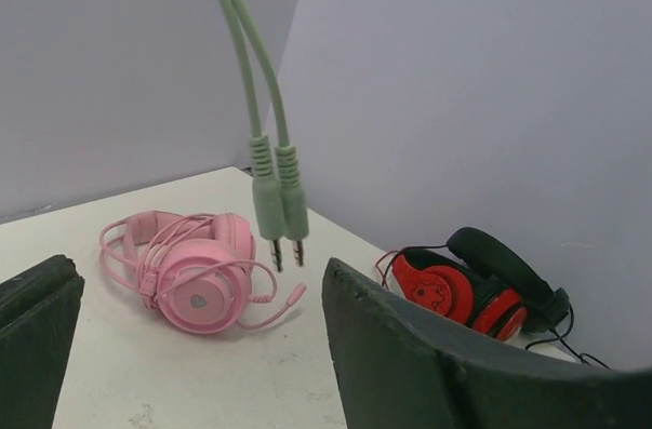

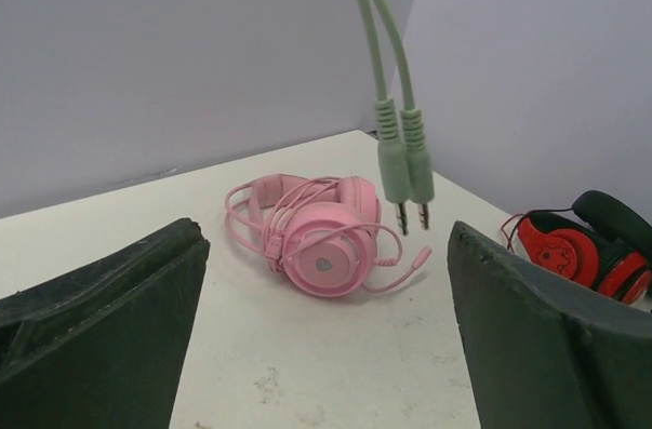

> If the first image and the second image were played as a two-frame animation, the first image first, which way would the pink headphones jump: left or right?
Right.
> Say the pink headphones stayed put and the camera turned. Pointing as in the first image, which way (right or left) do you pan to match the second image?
Left.
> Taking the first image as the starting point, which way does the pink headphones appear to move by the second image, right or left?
Right.
